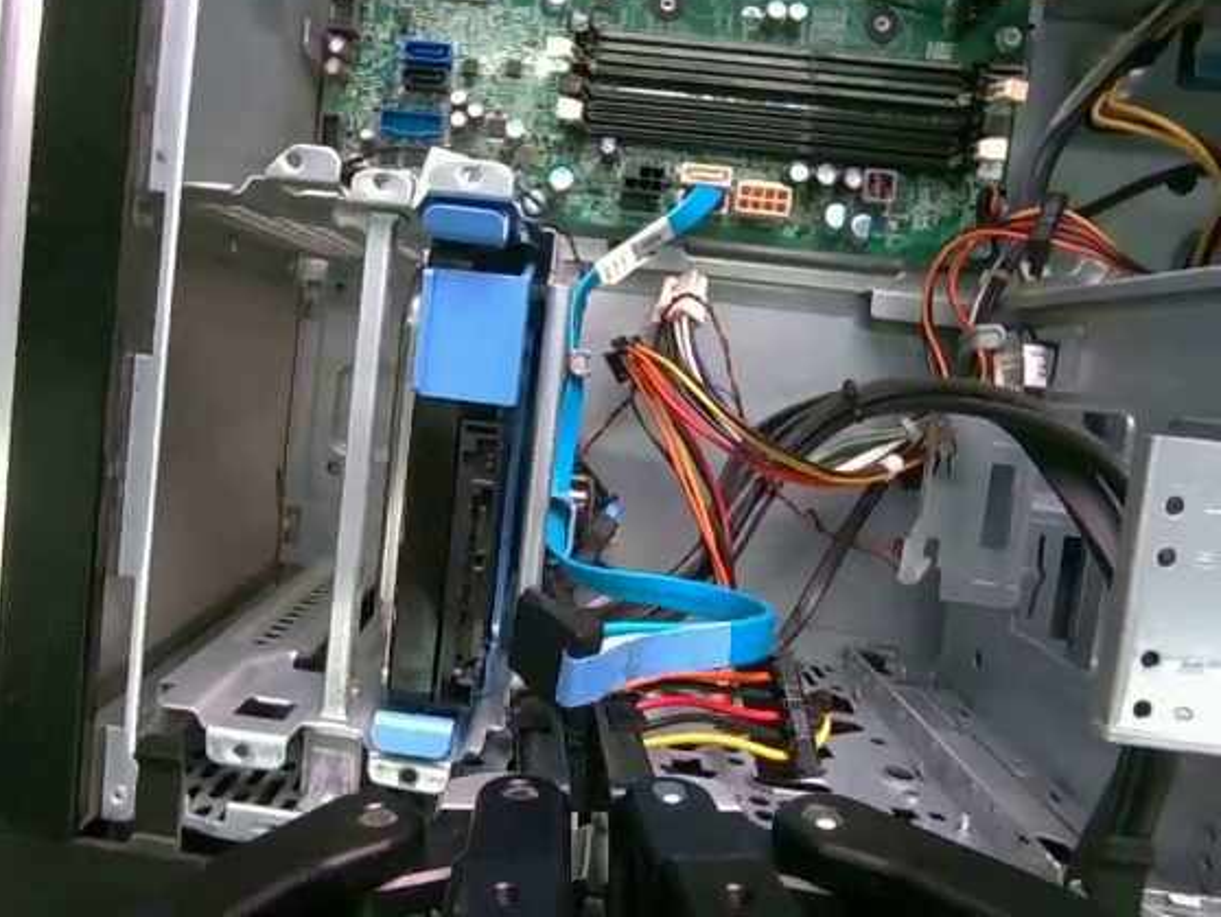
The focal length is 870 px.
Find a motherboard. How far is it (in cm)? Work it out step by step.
Location: (635, 36)
Endpoints: (322, 64), (1022, 64)
Span in the image = 1022 - 322 = 700 px
True span: about 24.8 cm
Distance from the camera = focal length * true span / span in the image = 870 * 24.8 / 700 = 30.8 cm
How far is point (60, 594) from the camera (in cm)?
16.9
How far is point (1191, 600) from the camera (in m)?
0.167
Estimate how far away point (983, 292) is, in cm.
29.5
